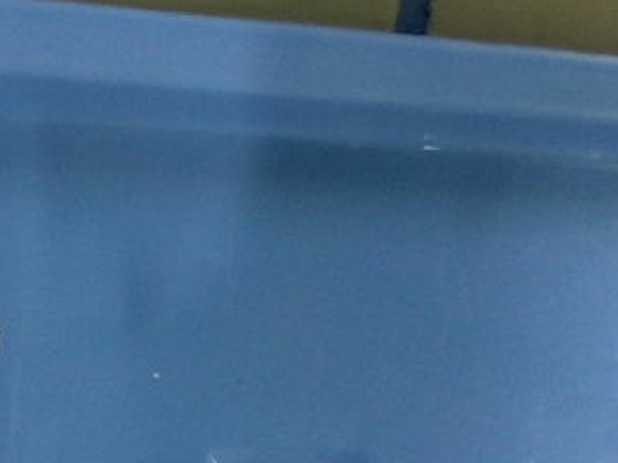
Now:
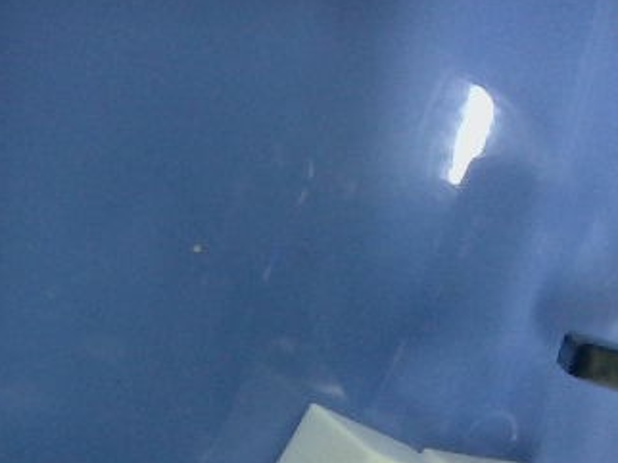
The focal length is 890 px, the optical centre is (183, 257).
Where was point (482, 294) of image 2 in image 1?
[402, 417]
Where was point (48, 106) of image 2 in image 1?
[48, 283]
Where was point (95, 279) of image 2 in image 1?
[82, 392]
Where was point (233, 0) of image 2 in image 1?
[172, 215]
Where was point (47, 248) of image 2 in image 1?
[49, 371]
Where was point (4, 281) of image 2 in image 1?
[21, 391]
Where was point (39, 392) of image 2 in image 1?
out of view
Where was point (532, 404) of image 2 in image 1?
out of view
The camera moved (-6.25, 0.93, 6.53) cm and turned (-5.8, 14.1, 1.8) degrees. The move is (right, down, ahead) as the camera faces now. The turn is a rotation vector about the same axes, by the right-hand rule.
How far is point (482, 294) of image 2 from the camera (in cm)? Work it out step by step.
In image 1: (402, 417)
Lens distortion: small
With the camera's turn undone = (402, 417) rotated by (5.8, -14.1, -1.8) degrees = (181, 318)
Disparity in x = 181 - 482 = -301 px
Pixels from centre = 181 - 183 = -2 px
Depth = (focal length · move right - pixels from centre · move ahead) / disparity = (890 · (-6.25) - (-2) · 6.53) / (-301) = (-5562.5 - (-13.06)) / (-301) = -5549.44 / (-301) = 18.4 cm
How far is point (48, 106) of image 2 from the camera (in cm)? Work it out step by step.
In image 1: (48, 283)
Lens distortion: small
With the camera's turn undone = (48, 283) rotated by (5.8, -14.1, -1.8) degrees = (-191, 199)
Disparity in x = -191 - 48 = -239 px
Pixels from centre = -191 - 183 = -374 px
Depth = (focal length · move right - pixels from centre · move ahead) / disparity = (890 · (-6.25) - (-374) · 6.53) / (-239) = (-5562.5 - (-2442.22)) / (-239) = -3120.28 / (-239) = 13.1 cm
